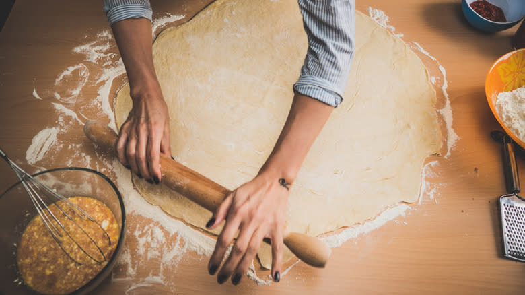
I'd like the distance from the camera to the rolling pin.
(a) 4136 millimetres
(b) 2061 millimetres
(c) 512 millimetres
(d) 1027 millimetres
-> c
How far does the camera sit from pixel [117, 107]?
(a) 675 millimetres
(b) 450 millimetres
(c) 300 millimetres
(d) 1013 millimetres
-> a
Using depth, how far is pixel [117, 107] from the rolling pin seen at [209, 194]?
(a) 575 millimetres
(b) 309 millimetres
-> b
Work out how far pixel [447, 206] is from the camera's viewpoint.
(a) 994 millimetres
(b) 1621 millimetres
(c) 610 millimetres
-> c
Guess how far pixel [300, 143] is from the lens.
(a) 1100 millimetres
(b) 276 millimetres
(c) 138 millimetres
(d) 550 millimetres
-> d
How far does the camera sit from pixel [125, 9]?
(a) 315 millimetres
(b) 1301 millimetres
(c) 640 millimetres
(d) 2643 millimetres
-> c
